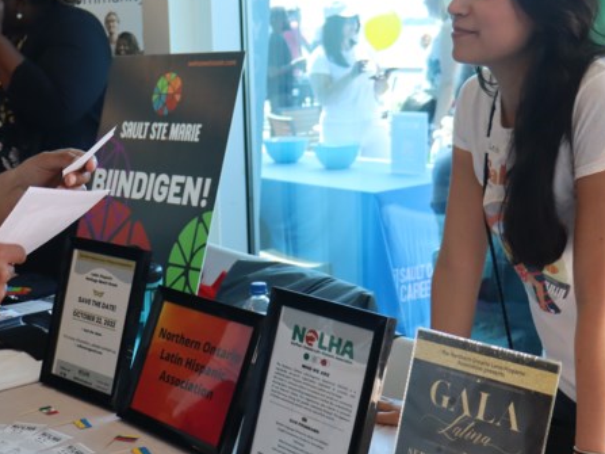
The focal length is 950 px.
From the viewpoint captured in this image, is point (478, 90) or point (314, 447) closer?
point (314, 447)

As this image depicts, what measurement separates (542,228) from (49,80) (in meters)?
1.65

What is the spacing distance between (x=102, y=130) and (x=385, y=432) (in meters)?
1.32

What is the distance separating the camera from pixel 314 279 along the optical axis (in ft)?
8.10

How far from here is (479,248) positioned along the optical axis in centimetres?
185

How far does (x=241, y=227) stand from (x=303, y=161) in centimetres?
34

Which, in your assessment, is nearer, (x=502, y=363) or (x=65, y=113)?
(x=502, y=363)

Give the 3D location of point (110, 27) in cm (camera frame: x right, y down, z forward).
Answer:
(-68, -71, 331)

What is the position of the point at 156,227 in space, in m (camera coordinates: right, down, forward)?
(-0.35, 0.00, 2.27)

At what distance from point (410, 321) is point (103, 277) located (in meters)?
1.28

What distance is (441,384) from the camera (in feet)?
3.98

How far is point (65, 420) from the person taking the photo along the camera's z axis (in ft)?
5.45

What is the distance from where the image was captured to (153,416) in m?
1.60

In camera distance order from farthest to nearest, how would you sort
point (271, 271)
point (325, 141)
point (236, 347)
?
point (325, 141) > point (271, 271) > point (236, 347)

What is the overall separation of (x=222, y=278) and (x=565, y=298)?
1206 millimetres

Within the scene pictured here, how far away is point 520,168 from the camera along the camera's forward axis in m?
1.62

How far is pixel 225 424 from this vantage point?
4.86 ft

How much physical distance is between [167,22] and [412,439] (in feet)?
6.76

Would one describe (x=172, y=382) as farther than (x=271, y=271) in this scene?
No

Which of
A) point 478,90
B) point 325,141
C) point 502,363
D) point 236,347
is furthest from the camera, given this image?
point 325,141

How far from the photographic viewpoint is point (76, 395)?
1773mm

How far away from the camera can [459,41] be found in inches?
68.0

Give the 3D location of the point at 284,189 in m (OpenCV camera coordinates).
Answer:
(-0.06, -0.13, 3.19)
